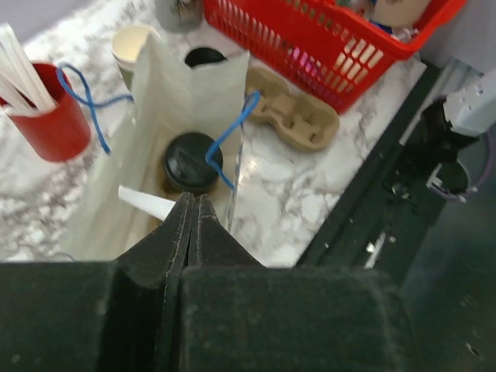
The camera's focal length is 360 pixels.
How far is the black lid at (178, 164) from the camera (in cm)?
52.3
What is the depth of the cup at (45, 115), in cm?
56.3
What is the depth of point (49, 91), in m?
0.602
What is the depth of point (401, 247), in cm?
62.3
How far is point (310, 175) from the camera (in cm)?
67.7
